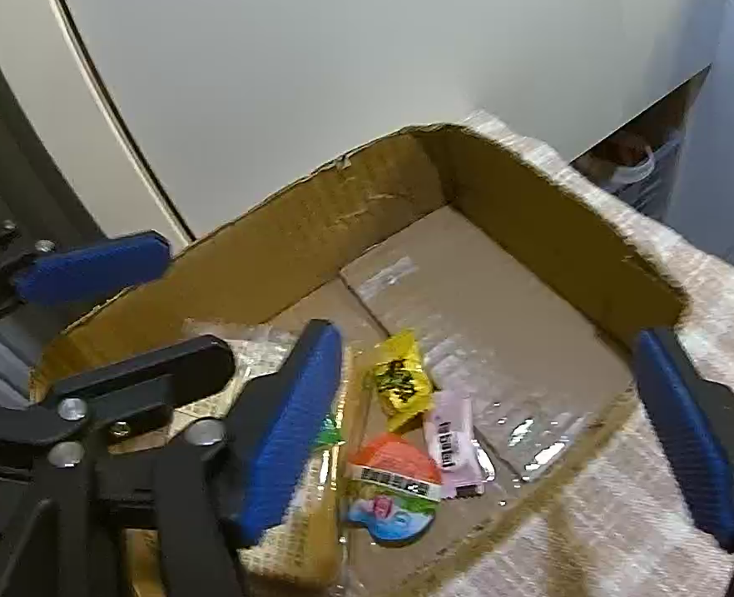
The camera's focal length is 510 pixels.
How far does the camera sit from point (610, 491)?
From the viewpoint of this photo, point (610, 491) is 18.8 cm away.
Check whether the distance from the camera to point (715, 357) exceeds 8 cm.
Yes.
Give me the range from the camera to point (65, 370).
The distance between the camera and point (65, 370) comes out to 23.5 cm.
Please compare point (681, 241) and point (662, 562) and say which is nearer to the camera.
Between point (681, 241) and point (662, 562), the lens is nearest to point (662, 562).
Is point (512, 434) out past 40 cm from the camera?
No.
